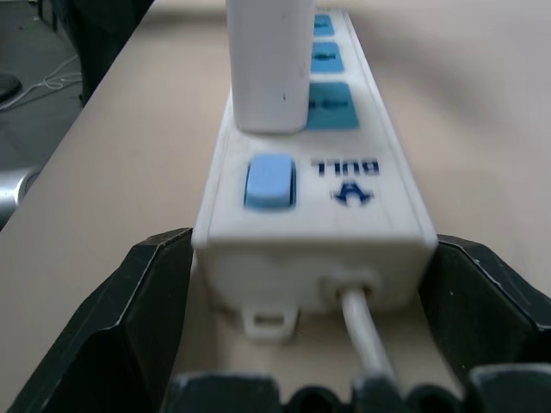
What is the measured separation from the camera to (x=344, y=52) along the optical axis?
0.15 meters

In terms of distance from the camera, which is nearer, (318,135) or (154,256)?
(154,256)

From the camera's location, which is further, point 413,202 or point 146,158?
point 146,158

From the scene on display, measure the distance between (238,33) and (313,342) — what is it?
8.7cm

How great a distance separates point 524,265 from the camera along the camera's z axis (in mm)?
110

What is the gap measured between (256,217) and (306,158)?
2.7 centimetres

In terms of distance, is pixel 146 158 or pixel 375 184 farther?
pixel 146 158

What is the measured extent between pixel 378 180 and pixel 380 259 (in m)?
0.02

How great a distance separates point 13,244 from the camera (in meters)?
0.12

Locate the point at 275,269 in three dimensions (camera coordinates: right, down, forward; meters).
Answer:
(0.001, 0.016, 0.085)

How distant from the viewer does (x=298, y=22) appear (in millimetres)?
88

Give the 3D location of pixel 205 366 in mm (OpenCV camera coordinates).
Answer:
(-18, 43, 90)

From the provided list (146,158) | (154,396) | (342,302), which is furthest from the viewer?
(146,158)

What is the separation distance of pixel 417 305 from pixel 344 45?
123 mm

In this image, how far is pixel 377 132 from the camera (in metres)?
0.11

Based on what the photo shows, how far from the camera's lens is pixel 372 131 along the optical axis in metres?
0.11

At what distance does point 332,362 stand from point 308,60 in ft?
0.28

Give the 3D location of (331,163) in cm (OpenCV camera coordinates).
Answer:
(1.7, -1.2, 9.8)

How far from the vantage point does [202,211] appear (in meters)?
0.08

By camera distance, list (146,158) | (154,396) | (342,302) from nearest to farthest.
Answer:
(154,396)
(342,302)
(146,158)

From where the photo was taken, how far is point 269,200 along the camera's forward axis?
8.5 centimetres

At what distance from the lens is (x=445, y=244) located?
0.08 meters
